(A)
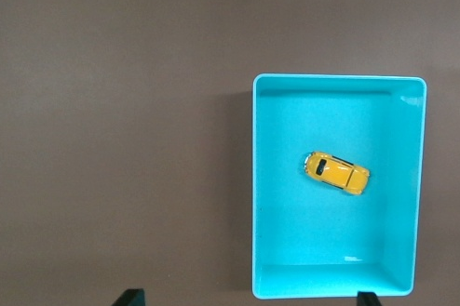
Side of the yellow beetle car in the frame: right.
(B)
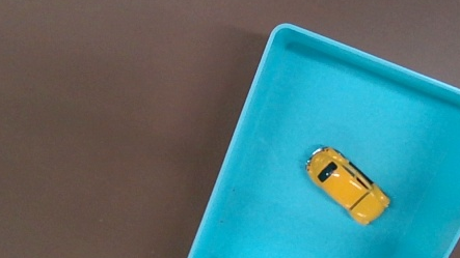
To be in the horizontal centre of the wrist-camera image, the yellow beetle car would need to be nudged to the left.
